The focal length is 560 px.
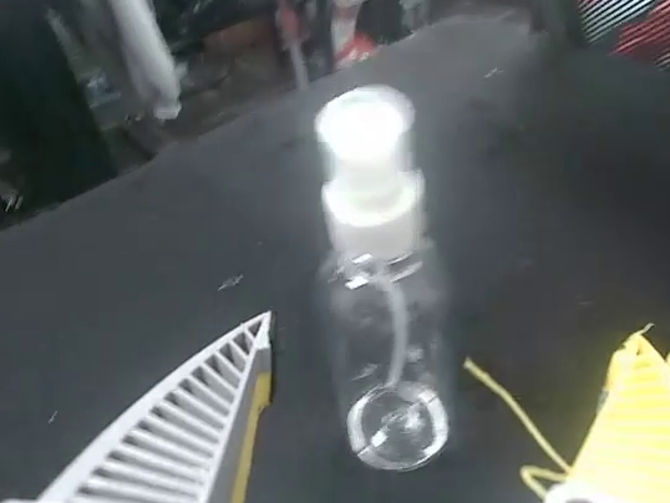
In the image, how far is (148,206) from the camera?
0.395m

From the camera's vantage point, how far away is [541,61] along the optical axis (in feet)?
1.567

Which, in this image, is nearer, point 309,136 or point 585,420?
point 585,420

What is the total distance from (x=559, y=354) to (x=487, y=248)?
78mm

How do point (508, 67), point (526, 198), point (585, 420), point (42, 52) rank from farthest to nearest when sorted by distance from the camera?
point (42, 52), point (508, 67), point (526, 198), point (585, 420)

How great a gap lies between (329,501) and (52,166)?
4.778 feet

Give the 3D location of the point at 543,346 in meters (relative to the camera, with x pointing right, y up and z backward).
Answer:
(0.094, -0.043, -0.254)

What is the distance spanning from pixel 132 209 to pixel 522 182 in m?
0.261

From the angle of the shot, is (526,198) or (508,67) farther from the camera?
(508,67)

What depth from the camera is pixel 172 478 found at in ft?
0.283

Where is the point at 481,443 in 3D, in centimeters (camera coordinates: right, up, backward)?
(5.7, -7.5, -22.3)

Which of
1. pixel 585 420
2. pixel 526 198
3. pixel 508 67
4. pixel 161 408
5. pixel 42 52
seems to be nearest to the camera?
pixel 161 408

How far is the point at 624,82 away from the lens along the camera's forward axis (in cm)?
42.9

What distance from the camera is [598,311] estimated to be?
26.5cm

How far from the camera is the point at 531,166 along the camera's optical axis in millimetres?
364

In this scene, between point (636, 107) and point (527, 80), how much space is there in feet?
0.294

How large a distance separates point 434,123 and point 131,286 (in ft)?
0.797

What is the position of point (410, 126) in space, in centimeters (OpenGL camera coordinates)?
(5.7, 9.5, -42.7)

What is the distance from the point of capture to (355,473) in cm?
22.2

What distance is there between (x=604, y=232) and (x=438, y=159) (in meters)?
0.120

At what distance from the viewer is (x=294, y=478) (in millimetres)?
224

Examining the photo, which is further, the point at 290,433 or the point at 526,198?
the point at 526,198

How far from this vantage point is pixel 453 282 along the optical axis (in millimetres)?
294
